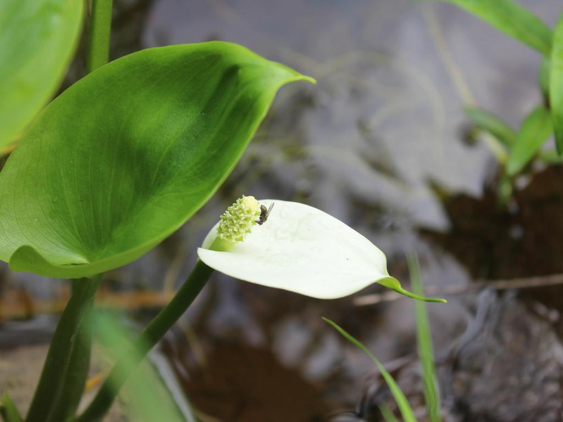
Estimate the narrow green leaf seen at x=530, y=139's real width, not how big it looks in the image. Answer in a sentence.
The width across the narrow green leaf seen at x=530, y=139 works out to 0.9 cm.

